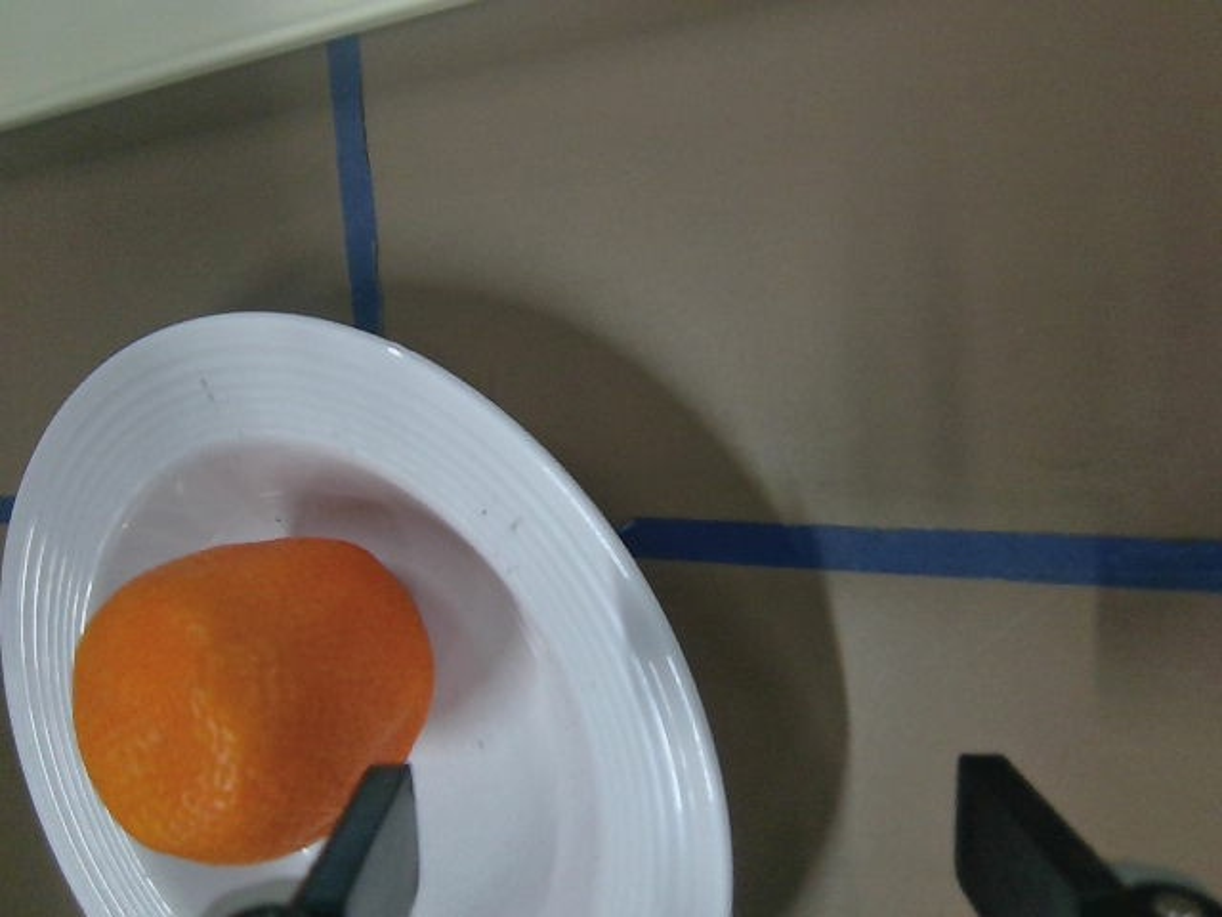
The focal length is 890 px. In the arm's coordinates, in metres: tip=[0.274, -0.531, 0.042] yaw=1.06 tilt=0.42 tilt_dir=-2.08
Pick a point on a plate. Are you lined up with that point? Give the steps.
Plate: pixel (631, 631)
Spot straight below the gripper: (703, 749)
Gap right in the image ≈ -0.013 m
Gap up in the image ≈ 0.024 m
Image right, in the arm's axes = (cos(yaw), sin(yaw)) = (cos(1.06), sin(1.06)) = (0.489, 0.872)
Image up, in the arm's axes = (-sin(yaw), cos(yaw)) = (-0.872, 0.489)
Move = gap right * image right + gap up * image up = -0.013 * (0.489, 0.872) + 0.024 * (-0.872, 0.489) = (-0.027, 0.000) m
Goal = tip + move = (0.274, -0.531) + (-0.027, 0.000) = (0.247, -0.531) m
Length of the move = sqrt((-0.027)^2 + 0.000^2) = 0.027 m
Lined up (within 0.02 m)? 0.027 >= 0.02, so no
